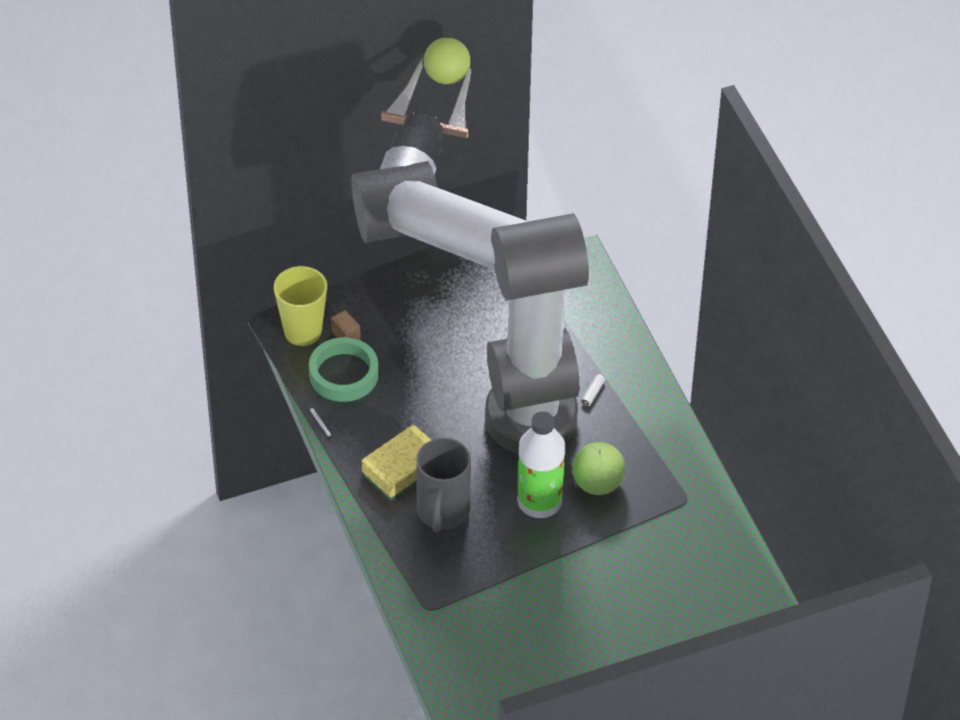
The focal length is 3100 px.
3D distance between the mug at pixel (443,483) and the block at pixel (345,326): 0.37 metres.
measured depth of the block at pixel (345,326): 4.38 metres.
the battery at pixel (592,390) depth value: 4.33 metres.
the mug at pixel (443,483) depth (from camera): 4.11 metres.
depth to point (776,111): 5.76 metres.
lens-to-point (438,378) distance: 4.36 metres.
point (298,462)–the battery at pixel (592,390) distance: 0.98 metres.
